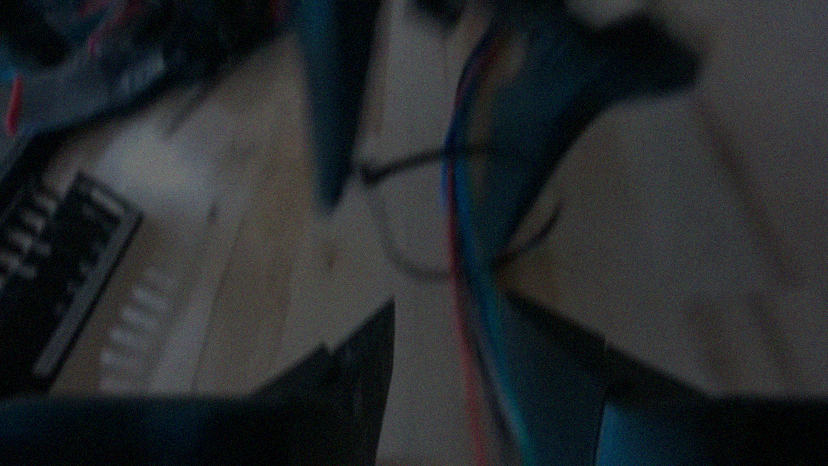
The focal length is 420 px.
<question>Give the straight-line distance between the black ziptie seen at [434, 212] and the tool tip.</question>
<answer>0.113 meters</answer>
